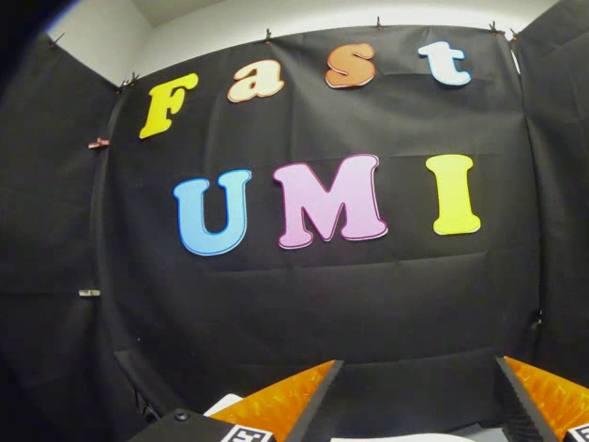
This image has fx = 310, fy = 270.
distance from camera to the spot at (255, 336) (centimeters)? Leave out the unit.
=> 98.9
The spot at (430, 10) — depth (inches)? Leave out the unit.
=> 49.1
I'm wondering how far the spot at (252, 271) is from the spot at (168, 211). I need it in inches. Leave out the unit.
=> 18.0
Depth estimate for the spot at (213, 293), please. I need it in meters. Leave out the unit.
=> 1.052
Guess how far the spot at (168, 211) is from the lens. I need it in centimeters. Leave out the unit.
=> 115.9
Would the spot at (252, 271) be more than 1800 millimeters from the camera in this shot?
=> no
